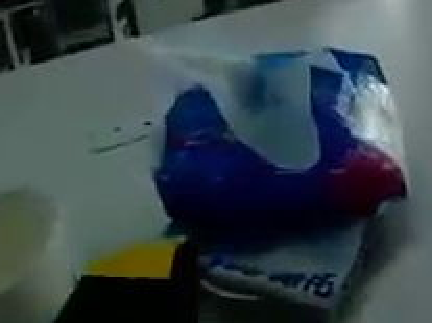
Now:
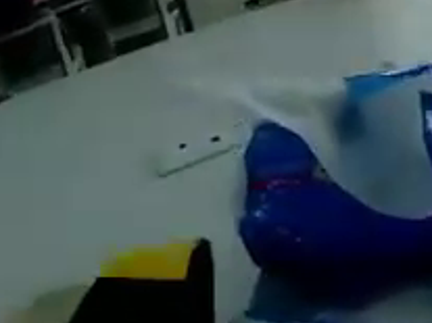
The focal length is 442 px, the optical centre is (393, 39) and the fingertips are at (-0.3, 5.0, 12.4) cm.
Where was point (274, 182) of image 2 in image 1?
[189, 142]
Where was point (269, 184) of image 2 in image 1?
[185, 143]
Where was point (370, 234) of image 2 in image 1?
[266, 186]
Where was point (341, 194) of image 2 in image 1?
[243, 151]
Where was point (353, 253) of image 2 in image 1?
[251, 202]
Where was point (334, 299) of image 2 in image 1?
[233, 243]
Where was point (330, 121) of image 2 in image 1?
[238, 88]
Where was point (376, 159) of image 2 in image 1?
[272, 119]
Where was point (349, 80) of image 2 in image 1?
[259, 56]
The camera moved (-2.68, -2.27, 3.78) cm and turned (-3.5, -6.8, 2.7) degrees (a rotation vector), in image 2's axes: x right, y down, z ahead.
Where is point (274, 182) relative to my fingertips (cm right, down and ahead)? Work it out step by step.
Same point in image 1: (189, 142)
Lens distortion: large, but it mostly cancels out here
With the camera's turn undone = (189, 142) rotated by (3.5, 6.8, -2.7) degrees = (256, 118)
Parallax in y = 118 - 182 = -64 px
Pixels from centre = 118 - 39 = 79 px
Depth = (focal length × move down - pixels from centre × move ahead) / parallax = (442 × (-2.27) - 79 × 3.78) / (-64) = (-1003.34 - 298.62) / (-64) = -1301.96 / (-64) = 20.3 cm
Right of the camera ≈ -5.8 cm
Down from the camera ≈ 7.0 cm
From the fingertips = (right, down, depth) - fingertips = (-5.8, 7.0, 20.3) - (-0.3, 5.0, 12.4) = (-5.5, 2.0, 7.9) cm
Would closing now pinch that exact spot? no
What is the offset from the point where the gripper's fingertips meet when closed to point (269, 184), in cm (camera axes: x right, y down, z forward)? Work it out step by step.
Same point in image 1: (185, 143)
Lens distortion: large, but it mostly cancels out here
With the camera's turn undone = (185, 143) rotated by (3.5, 6.8, -2.7) degrees = (252, 119)
Parallax in y = 119 - 184 = -65 px
Pixels from centre = 119 - 39 = 80 px
Depth = (focal length × move down - pixels from centre × move ahead) / parallax = (442 × (-2.27) - 80 × 3.78) / (-65) = (-1003.34 - 302.4) / (-65) = -1305.74 / (-65) = 20.1 cm
Right of the camera ≈ -6.0 cm
Down from the camera ≈ 7.0 cm
From the fingertips = (right, down, depth) - fingertips = (-6.0, 7.0, 20.1) - (-0.3, 5.0, 12.4) = (-5.7, 2.0, 7.7) cm
Would closing now pinch that exact spot? no
